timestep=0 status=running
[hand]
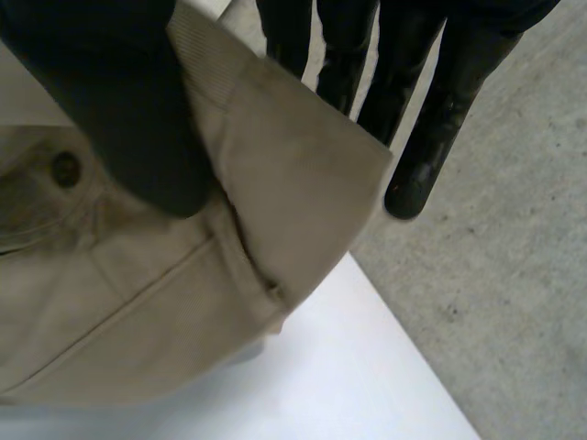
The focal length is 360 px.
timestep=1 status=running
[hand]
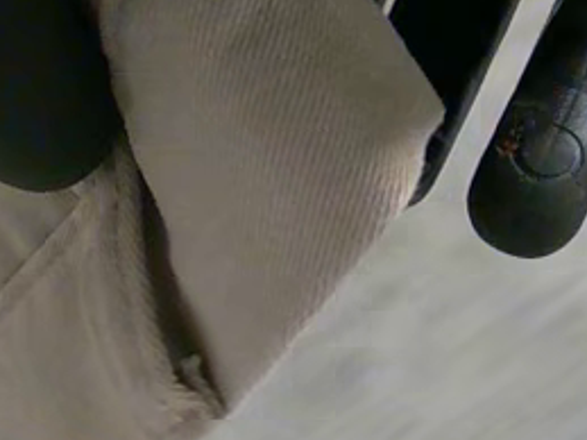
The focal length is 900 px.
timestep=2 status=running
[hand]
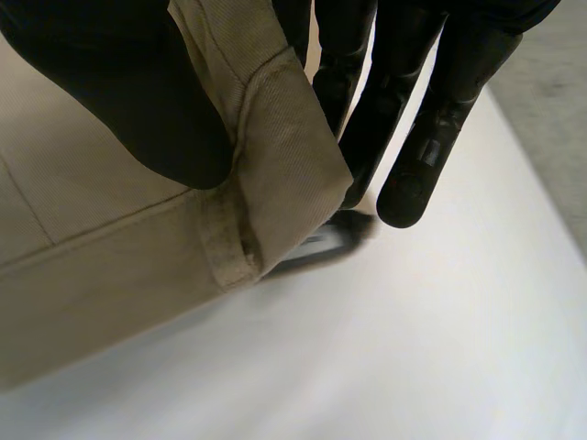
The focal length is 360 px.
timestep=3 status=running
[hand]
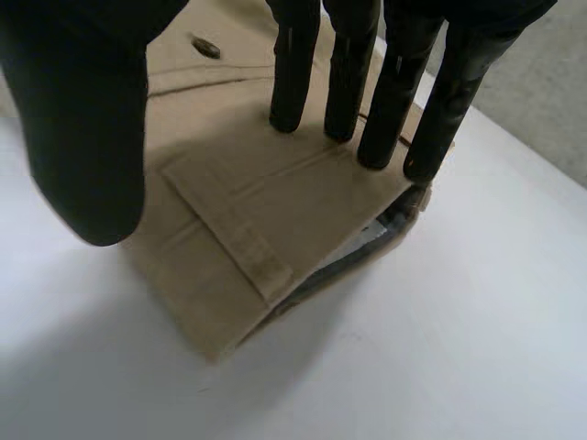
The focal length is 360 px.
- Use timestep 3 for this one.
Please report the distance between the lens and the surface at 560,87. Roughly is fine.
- 510 mm
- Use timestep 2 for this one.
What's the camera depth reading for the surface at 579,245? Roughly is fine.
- 547 mm
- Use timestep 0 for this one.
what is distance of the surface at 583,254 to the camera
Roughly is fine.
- 440 mm
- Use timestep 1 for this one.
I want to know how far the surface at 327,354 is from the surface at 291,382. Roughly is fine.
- 26 mm
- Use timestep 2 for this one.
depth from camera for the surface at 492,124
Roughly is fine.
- 548 mm
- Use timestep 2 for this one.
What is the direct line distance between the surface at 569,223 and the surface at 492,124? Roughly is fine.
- 192 mm
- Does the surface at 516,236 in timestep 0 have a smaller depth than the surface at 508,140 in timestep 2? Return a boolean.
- true
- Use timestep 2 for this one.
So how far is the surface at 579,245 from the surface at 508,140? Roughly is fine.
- 192 mm
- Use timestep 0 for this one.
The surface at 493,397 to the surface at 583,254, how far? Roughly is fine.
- 217 mm
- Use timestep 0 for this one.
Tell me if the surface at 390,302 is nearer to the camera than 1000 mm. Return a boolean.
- true
